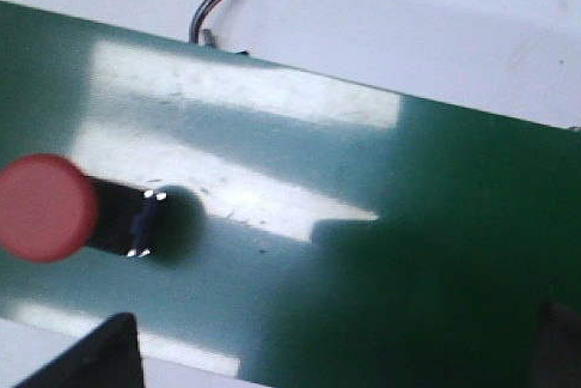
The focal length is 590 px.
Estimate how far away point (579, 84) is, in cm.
33.7
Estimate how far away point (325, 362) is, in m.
0.267
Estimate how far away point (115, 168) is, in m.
0.277
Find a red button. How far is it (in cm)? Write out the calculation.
Location: (42, 210)
Edge pixels: (41, 153), (41, 261)
Size in the image = 261 - 153 = 108 px
Real size ≈ 3.6 cm
Depth = focal length × real size / size in the image = 590 × 3.6 / 108 = 19.7 cm
